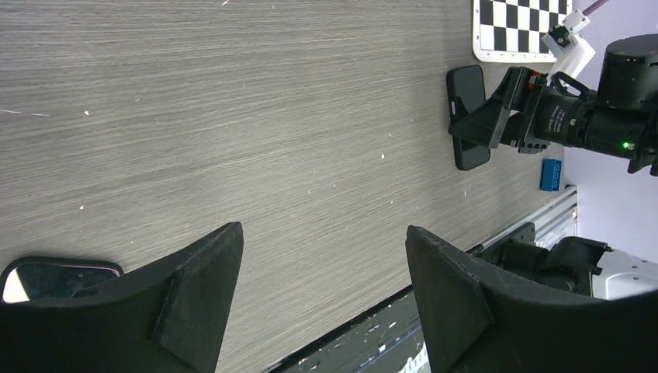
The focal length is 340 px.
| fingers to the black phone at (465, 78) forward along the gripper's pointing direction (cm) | 35.1 |
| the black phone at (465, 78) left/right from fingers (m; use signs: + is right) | +0.202 |
